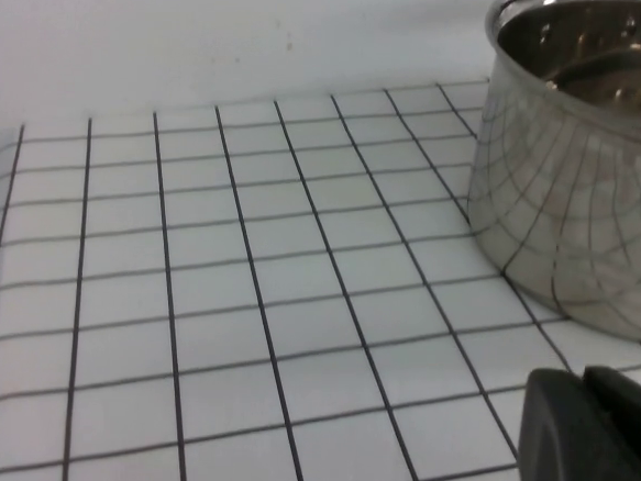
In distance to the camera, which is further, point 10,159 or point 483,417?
point 10,159

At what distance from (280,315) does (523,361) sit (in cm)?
11.8

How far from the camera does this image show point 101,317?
326 mm

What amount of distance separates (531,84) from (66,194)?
0.902ft

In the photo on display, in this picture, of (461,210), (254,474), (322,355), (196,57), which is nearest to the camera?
(254,474)

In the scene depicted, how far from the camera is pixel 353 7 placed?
1.573 ft

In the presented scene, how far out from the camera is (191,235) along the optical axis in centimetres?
37.9

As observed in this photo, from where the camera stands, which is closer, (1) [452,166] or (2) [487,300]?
(2) [487,300]

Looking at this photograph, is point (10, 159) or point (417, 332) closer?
point (417, 332)

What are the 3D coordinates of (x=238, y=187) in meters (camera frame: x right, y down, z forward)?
(-0.052, -0.034, 0.420)

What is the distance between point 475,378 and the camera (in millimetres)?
305

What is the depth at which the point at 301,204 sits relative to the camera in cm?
40.6

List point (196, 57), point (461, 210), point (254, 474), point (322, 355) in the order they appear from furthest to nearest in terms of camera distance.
1. point (196, 57)
2. point (461, 210)
3. point (322, 355)
4. point (254, 474)

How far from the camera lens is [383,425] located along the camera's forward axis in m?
0.283

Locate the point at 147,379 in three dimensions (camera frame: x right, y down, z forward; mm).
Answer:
(-77, 62, 297)

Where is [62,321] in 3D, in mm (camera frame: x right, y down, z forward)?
(-125, 39, 323)

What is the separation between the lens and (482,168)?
0.363 m

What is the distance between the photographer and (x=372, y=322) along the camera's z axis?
0.330m

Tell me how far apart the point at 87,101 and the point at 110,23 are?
0.198 ft

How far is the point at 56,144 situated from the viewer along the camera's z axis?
45.3cm

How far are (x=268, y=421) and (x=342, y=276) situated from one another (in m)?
0.100

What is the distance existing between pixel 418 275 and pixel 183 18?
0.243 metres
